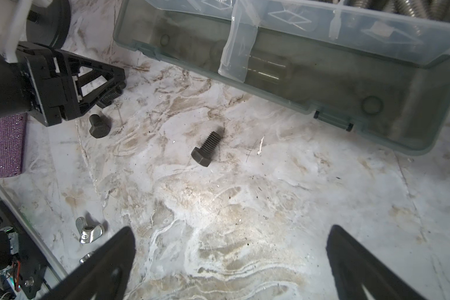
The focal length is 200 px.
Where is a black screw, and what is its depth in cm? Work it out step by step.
Location: (201, 155)
Endpoints: (197, 162), (217, 133)
Apparent size = √((217 − 197)² + (162 − 133)²) = 35 px
Actual size ≈ 3.5 cm
Depth = focal length × actual size ÷ apparent size = 200 × 3.5 ÷ 35 = 20.0 cm
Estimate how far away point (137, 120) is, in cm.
26.9
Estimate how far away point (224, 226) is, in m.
0.212
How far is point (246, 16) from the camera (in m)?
0.170
